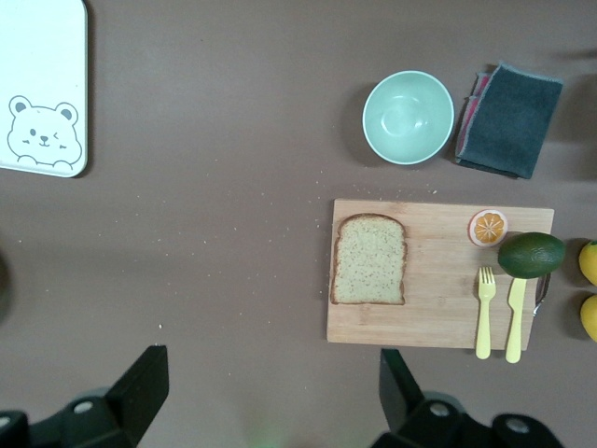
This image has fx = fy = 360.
For the cloth versus the cutting board at 438,315, closer to the camera is the cloth.
From the lens, the yellow fork at 486,274 is about 55.2 cm away.
Measured in 3D, the distance from the cutting board at 438,315 to the cloth at 510,106 is 32.7 cm.
The green bowl is roughly 11.7 cm across.
Straight-line distance, the green bowl at 409,107 to the yellow fork at 486,274: 28.0 cm.
